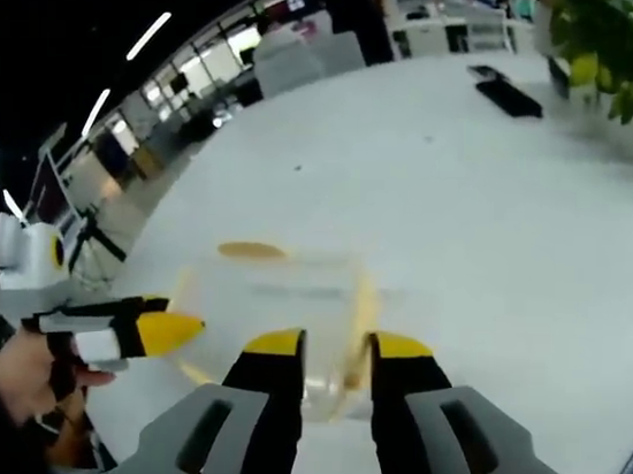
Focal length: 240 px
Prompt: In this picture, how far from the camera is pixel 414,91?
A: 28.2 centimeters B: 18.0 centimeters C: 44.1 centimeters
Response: C

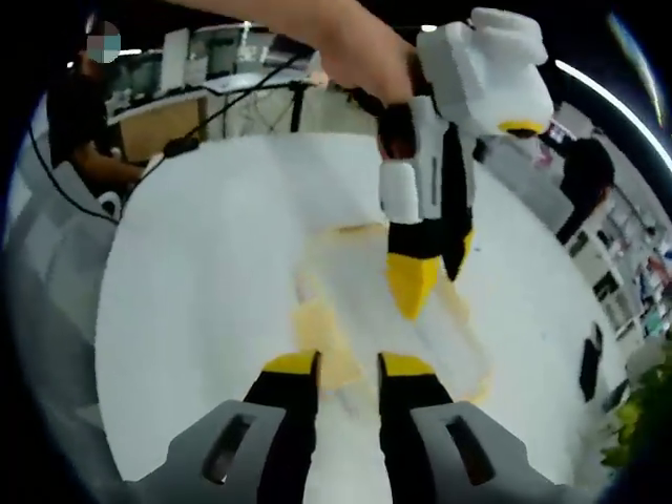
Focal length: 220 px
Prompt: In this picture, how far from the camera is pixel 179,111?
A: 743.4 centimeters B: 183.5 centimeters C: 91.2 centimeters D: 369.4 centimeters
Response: C

